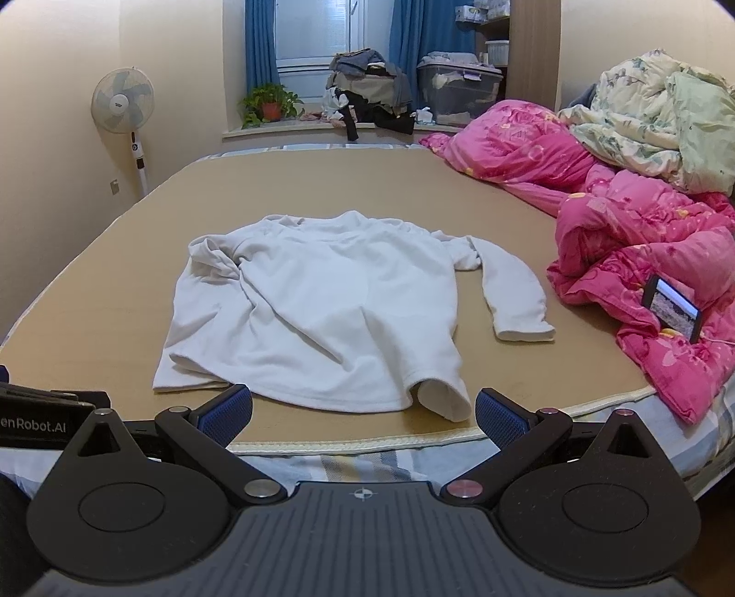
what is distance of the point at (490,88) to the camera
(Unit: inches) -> 77.3 inches from the camera.
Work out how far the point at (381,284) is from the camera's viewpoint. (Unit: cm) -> That's 57.3 centimetres.
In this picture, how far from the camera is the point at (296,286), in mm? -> About 569 millimetres.
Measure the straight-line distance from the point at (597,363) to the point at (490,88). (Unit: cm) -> I'd say 227.8 centimetres.
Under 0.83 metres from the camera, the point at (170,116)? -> no
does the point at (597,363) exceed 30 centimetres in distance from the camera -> yes
